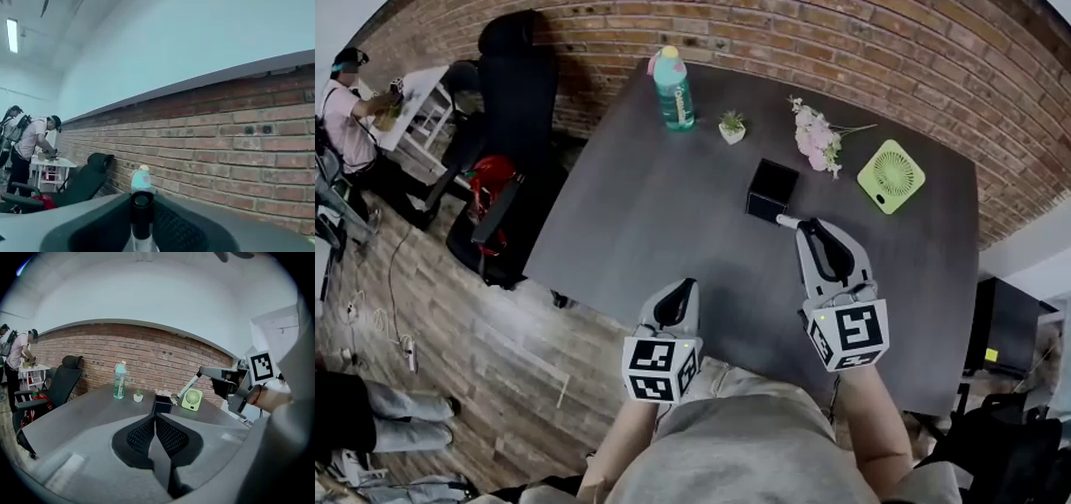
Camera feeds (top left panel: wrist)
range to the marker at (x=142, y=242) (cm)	10.1
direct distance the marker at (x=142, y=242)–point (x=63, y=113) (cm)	333.1
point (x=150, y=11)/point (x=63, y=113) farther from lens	point (x=63, y=113)
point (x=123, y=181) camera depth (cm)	109.8
